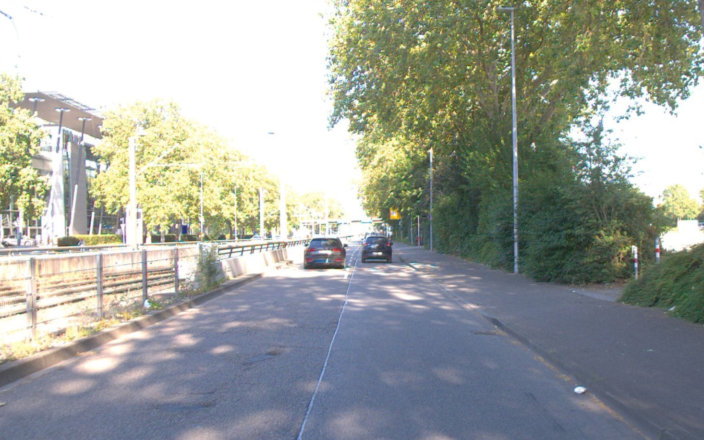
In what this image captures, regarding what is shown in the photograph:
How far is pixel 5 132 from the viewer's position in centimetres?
6350

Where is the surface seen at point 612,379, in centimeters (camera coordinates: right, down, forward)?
(267, 155, 780)

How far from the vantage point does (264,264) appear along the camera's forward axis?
3300 cm

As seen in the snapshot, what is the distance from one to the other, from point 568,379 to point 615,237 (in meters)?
11.6

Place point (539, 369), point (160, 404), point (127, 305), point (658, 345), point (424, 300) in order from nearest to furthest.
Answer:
1. point (160, 404)
2. point (539, 369)
3. point (658, 345)
4. point (127, 305)
5. point (424, 300)

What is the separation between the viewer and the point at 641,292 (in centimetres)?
1457

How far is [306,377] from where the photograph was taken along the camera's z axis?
27.9 feet

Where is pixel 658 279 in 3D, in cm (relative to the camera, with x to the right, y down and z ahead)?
(541, 100, 1337)

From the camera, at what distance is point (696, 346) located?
9.42 metres

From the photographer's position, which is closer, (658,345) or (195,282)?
(658,345)

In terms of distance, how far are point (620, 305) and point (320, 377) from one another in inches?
328

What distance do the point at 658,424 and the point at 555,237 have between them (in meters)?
14.6

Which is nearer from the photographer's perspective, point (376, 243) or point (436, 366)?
point (436, 366)

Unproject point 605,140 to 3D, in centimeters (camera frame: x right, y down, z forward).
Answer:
(613, -185, 1849)

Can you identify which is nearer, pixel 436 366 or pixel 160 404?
pixel 160 404

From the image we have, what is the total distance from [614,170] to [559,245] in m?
2.38

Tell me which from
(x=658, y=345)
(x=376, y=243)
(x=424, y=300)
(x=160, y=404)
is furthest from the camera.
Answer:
(x=376, y=243)

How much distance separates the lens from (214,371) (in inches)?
350

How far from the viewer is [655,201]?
20303 millimetres

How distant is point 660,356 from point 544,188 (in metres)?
13.0

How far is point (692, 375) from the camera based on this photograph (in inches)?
299

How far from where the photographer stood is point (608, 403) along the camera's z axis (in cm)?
716

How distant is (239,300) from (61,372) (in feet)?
31.8
